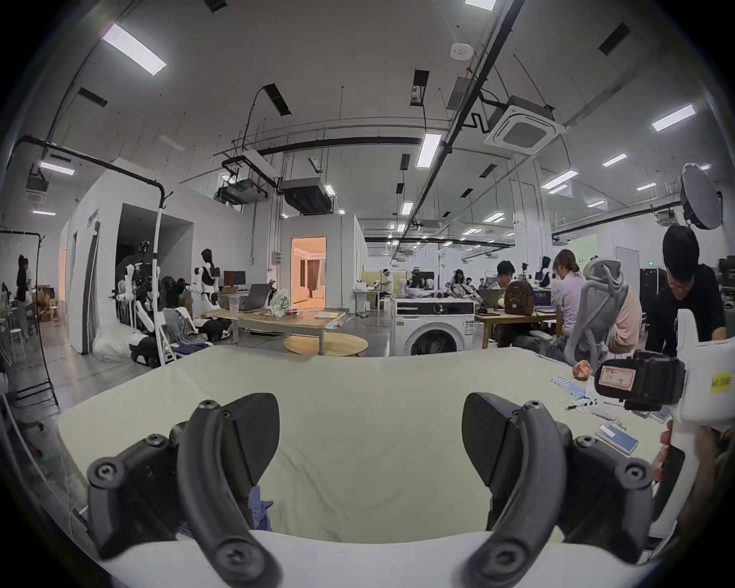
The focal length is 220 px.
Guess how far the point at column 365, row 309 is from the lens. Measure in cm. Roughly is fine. 648
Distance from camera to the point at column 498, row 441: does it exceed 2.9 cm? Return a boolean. True
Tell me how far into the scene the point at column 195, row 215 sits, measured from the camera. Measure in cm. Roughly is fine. 364
